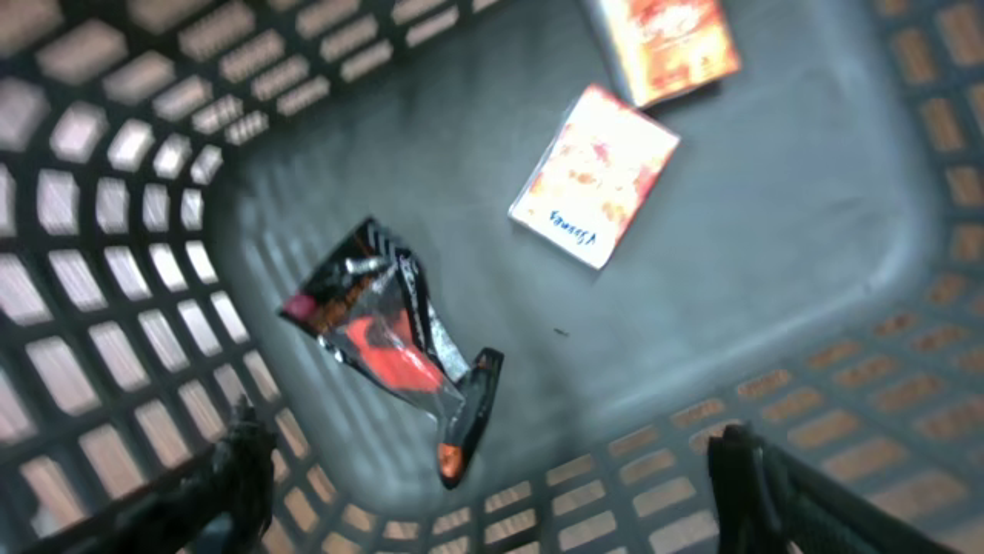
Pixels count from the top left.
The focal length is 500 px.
The side offset from the fingertips to the packet at <360, 307> works out to 7.0 cm to the left.
The approach-axis offset between the TCP and the packet at <360, 307> is 16.0 cm.
